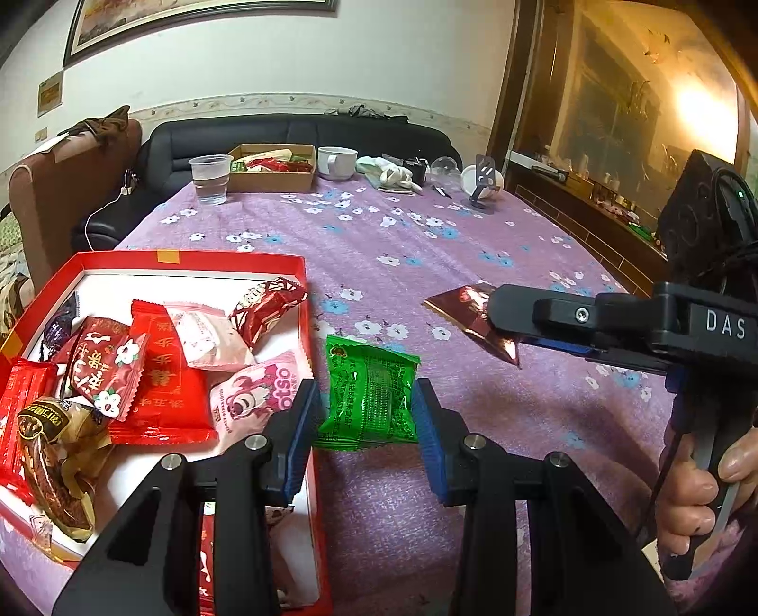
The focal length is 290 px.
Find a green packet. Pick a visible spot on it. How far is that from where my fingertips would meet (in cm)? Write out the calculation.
Where the fingertips would meet: at (363, 387), depth ≈ 13.1 cm
Green packet: at (369, 379), depth ≈ 12.2 cm
Ahead = object depth − fingertip depth = 12.2 − 13.1 = -0.9 cm
Right of the fingertips ≈ 0.3 cm
Down from the fingertips ≈ -0.6 cm
Straight-line distance = √(ahead² + right² + down²) = √((-0.9)² + 0.3² + (-0.6)²) = 1.1 cm
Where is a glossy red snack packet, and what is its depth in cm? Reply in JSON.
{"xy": [169, 409], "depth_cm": 12.4}
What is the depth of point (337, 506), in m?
0.13
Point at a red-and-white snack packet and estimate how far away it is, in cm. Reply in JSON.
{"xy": [243, 403], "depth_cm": 13.7}
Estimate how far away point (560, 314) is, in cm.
8.9
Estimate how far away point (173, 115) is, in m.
1.18
